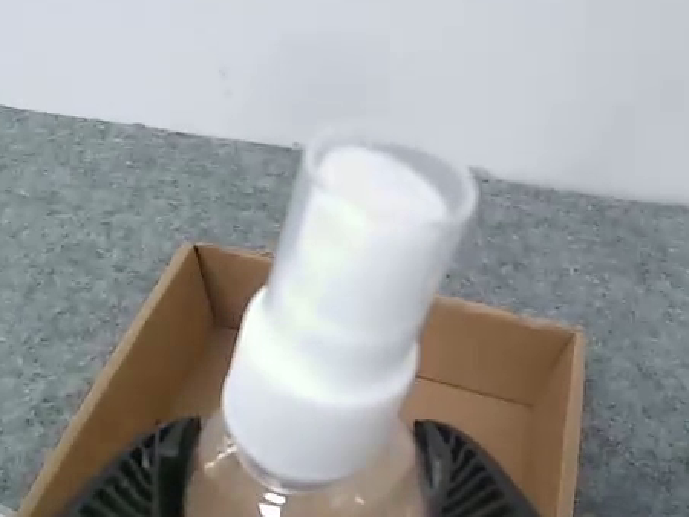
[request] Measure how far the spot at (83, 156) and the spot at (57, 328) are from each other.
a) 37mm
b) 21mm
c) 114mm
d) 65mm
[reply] c) 114mm
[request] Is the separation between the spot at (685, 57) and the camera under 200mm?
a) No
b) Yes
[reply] a) No
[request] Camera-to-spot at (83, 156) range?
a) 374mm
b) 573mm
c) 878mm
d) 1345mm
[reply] a) 374mm
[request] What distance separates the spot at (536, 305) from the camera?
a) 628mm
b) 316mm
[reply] b) 316mm
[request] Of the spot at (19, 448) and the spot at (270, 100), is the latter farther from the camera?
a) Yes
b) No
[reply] a) Yes
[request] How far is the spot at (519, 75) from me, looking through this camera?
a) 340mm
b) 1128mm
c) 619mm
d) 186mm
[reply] a) 340mm
